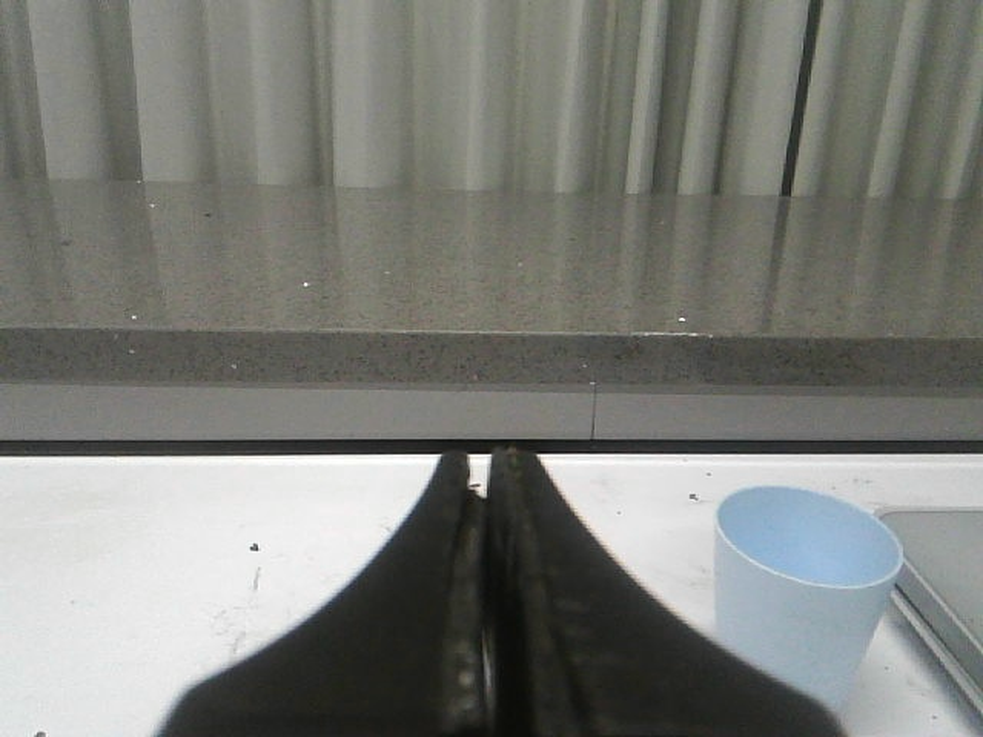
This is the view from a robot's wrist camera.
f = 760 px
### For alignment with the cup at [807, 564], would you move the gripper left or right?
Right!

### How far forward, along the gripper's axis, is the cup at [807, 564] from the tips of the jaws?
Approx. 8.0 inches.

### vertical offset of the cup at [807, 564] from the tool axis in the gripper's own frame?
6.2 inches down in the wrist view.

